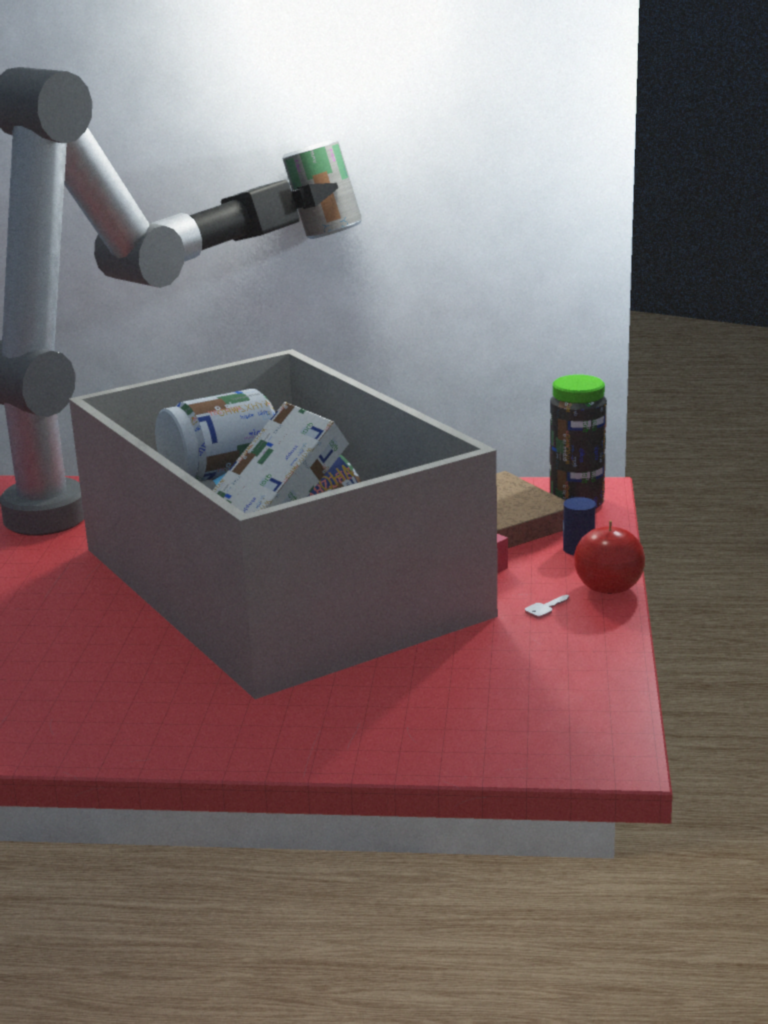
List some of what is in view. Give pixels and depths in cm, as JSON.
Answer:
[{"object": "can", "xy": [318, 171], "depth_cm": 188.4}, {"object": "key", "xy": [545, 608], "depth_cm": 145.4}]

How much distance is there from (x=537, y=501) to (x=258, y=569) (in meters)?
0.446

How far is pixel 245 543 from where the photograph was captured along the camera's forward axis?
1.268m

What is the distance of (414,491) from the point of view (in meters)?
1.346

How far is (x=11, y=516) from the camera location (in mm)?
1659

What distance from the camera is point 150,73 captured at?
1.932 metres

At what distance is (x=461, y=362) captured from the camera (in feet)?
6.714

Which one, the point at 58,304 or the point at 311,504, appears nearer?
the point at 311,504

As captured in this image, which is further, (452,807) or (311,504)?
(311,504)

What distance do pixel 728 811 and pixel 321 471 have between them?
4.388 ft

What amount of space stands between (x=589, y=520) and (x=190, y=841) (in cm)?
112.3

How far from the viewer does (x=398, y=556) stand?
1.360m

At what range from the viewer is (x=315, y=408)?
5.394ft

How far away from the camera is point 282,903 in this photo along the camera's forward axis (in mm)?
2275

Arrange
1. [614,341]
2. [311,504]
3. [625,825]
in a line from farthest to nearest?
[625,825], [614,341], [311,504]

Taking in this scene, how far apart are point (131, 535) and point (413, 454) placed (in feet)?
0.941

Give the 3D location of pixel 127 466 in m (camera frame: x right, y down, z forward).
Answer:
(-0.244, -0.043, 1.456)

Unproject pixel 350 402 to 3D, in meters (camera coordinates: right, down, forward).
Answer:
(-0.034, -0.113, 1.574)
